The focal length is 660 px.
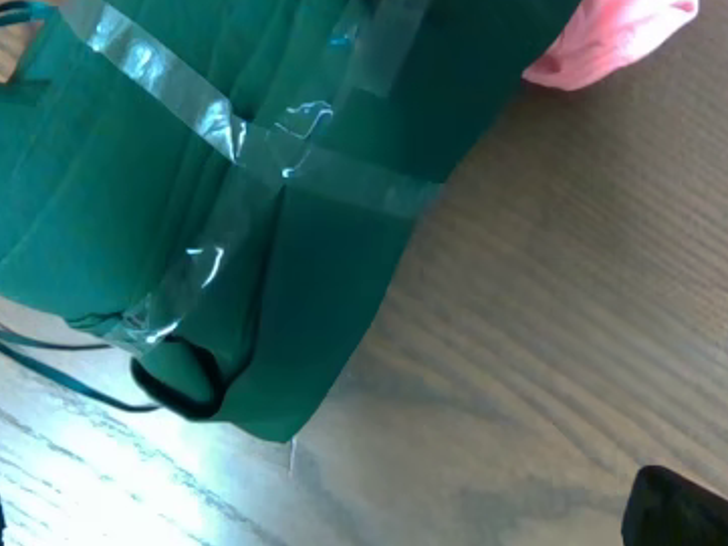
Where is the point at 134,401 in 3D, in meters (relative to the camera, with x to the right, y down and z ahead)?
(-0.079, 0.044, 0.218)

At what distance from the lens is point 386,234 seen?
19.7 centimetres

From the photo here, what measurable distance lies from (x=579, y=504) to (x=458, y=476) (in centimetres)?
4.5

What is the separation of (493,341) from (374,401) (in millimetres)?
47

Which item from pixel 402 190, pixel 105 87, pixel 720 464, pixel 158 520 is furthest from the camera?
pixel 720 464

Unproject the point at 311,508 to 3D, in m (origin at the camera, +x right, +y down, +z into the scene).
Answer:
(-0.019, 0.082, 0.227)

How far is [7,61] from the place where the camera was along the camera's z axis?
21.2 cm

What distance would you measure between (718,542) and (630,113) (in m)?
0.202

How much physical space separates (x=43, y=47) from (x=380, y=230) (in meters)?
0.110

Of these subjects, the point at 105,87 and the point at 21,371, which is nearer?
the point at 105,87

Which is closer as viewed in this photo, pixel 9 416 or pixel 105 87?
pixel 105 87

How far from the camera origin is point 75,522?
214 millimetres

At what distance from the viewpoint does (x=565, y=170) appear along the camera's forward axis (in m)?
0.243

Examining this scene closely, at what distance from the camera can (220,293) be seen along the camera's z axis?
0.179 metres

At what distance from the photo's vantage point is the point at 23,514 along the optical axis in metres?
0.212

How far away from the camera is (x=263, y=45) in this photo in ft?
0.541

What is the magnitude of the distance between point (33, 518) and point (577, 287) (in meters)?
0.207

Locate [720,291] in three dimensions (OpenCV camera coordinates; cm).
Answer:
(12.9, 0.7, 25.1)

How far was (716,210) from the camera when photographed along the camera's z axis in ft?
0.826

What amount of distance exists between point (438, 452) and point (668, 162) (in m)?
0.134

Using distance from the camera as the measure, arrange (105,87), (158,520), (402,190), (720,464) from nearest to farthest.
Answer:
(105,87), (402,190), (158,520), (720,464)

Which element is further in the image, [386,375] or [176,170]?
[386,375]

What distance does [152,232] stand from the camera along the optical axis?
16.7cm
